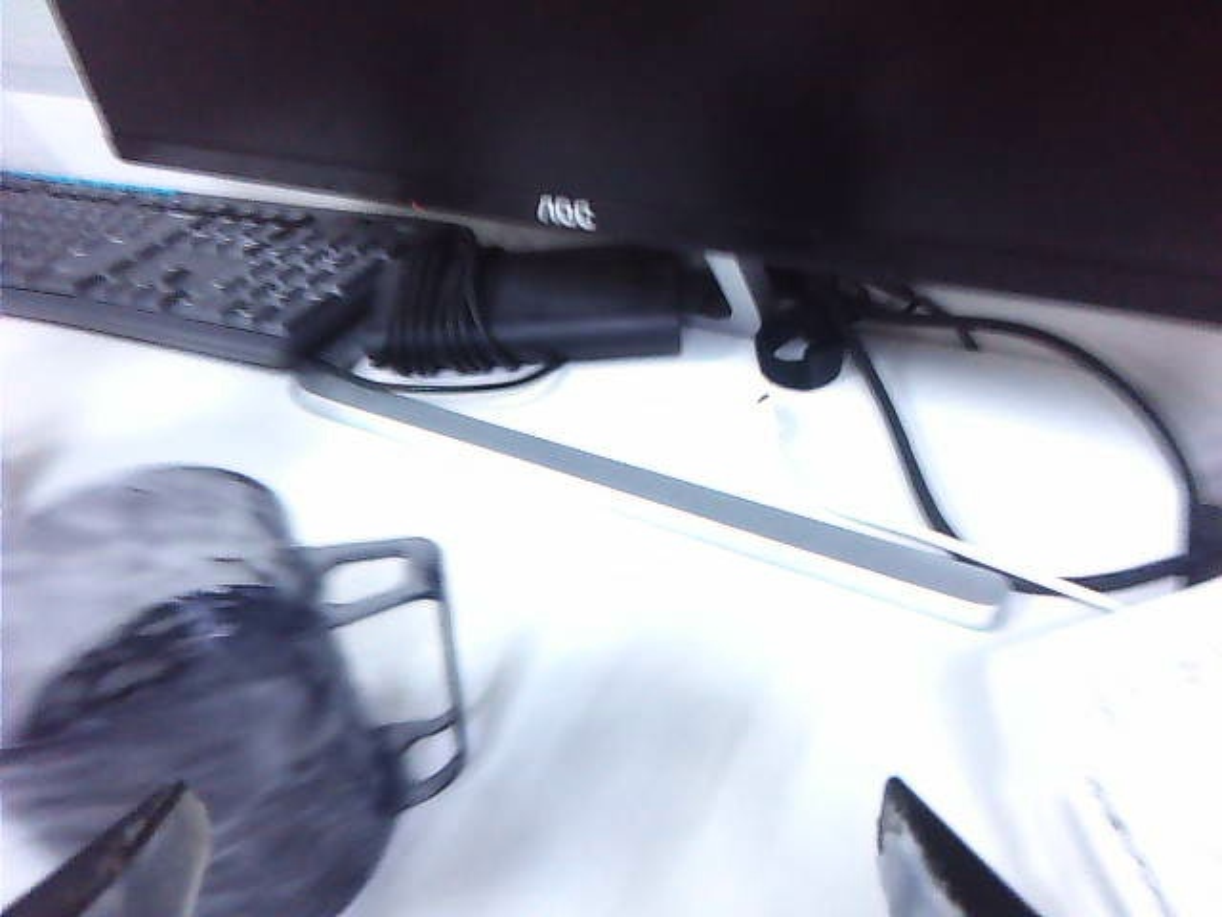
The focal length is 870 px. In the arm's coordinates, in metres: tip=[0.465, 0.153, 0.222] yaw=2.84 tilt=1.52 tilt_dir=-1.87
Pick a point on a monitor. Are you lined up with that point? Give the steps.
Monitor: pixel (1024, 148)
Spot straight below the gripper: below the picture
Gap right in the picture ≈ 0.112 m
Gap up in the picture ≈ 0.178 m
Picture right, in the arm's axes = (cos(yaw), sin(yaw)) = (cos(2.84), sin(2.84)) = (-0.955, 0.297)
Picture up, in the arm's axes = (-sin(yaw), cos(yaw)) = (-0.297, -0.955)
Move = gap right × picture right + gap up × picture up = 0.112 × (-0.955, 0.297) + 0.178 × (-0.297, -0.955) = (-0.160, -0.137) m
New position = tip + move = (0.465, 0.153) + (-0.160, -0.137) = (0.305, 0.016) m
Length of the move = √((-0.160)² + (-0.137)²) = 0.211 m
Lined up (within 0.02 m)? 0.211 ≥ 0.02, so no
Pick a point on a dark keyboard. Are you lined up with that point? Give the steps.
Dark keyboard: pixel (249, 281)
Spot straight below the gripper: below the picture
Gap right in the picture ≈ -0.194 m
Gap up in the picture ≈ 0.354 m
Picture right, in the arm's axes = (cos(yaw), sin(yaw)) = (cos(2.84), sin(2.84)) = (-0.955, 0.297)
Picture up, in the arm's axes = (-sin(yaw), cos(yaw)) = (-0.297, -0.955)
Move = gap right × picture right + gap up × picture up = -0.194 × (-0.955, 0.297) + 0.354 × (-0.297, -0.955) = (0.080, -0.396) m
New position = tip + move = (0.465, 0.153) + (0.080, -0.396) = (0.545, -0.243) m
Length of the move = √(0.080² + (-0.396)²) = 0.404 m
Lined up (within 0.02 m)? 0.404 ≥ 0.02, so no
